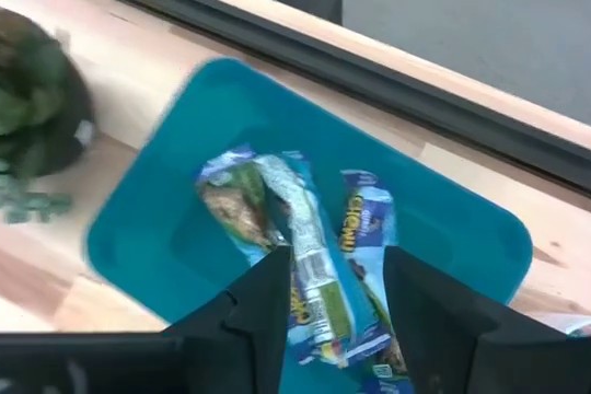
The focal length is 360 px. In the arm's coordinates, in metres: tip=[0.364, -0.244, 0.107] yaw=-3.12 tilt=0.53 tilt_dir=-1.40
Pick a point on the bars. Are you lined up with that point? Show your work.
Bars: at (303, 257)
Spot straight below the gripper: (338, 259)
Offset right in the picture ~ -0.018 m
Offset up in the picture ~ 0.000 m
Picture right, in the arm's axes = (cos(yaw), sin(yaw)) = (cos(-3.12), sin(-3.12)) = (-1.000, -0.022)
Picture up, in the arm's axes = (-sin(yaw), cos(yaw)) = (0.022, -1.000)
Move = offset right * picture right + offset up * picture up = -0.018 * (-1.000, -0.022) + 0.000 * (0.022, -1.000) = (0.018, 0.000) m
Target = tip + move = (0.364, -0.244) + (0.018, 0.000) = (0.382, -0.244) m
Distance to move = sqrt(0.018**2 + 0.000**2) = 0.018 m
Lined up (within 0.02 m)? 0.018 < 0.02, so yes
